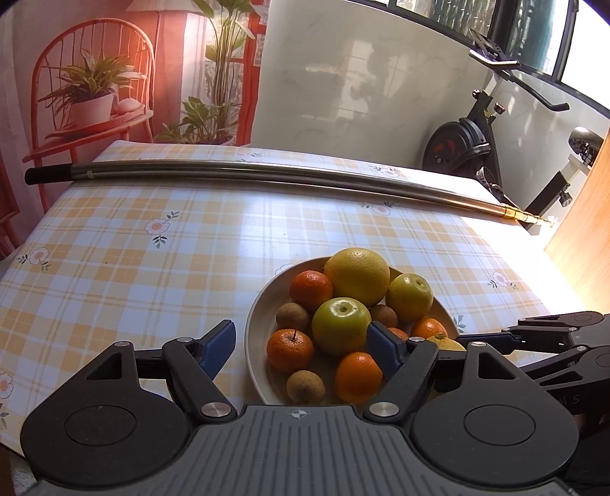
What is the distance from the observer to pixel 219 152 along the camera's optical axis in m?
0.491

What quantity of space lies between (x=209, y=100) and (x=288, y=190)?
781 millimetres

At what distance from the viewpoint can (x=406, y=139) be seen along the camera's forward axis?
1.499 m

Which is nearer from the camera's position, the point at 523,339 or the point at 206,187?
the point at 523,339

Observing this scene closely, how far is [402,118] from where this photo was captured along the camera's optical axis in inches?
55.64

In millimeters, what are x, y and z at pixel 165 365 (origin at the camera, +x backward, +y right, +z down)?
(-86, -46, 37)

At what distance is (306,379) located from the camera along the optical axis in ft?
0.619

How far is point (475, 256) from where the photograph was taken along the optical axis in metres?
0.382

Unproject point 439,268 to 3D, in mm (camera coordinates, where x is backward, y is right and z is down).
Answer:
(-348, 186, 14)

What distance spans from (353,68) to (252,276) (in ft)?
4.542

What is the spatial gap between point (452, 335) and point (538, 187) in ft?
4.153

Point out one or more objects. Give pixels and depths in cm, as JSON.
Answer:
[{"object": "metal pole", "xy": [267, 177], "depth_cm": 41.7}, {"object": "checked counter", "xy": [153, 267], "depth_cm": 27.0}]

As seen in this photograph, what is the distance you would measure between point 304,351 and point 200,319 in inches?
3.95

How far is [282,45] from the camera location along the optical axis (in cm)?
108.8

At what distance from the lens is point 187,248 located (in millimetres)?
299

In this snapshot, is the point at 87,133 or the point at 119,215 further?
the point at 87,133

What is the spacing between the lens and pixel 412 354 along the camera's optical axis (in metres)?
0.092

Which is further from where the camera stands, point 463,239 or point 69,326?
point 463,239
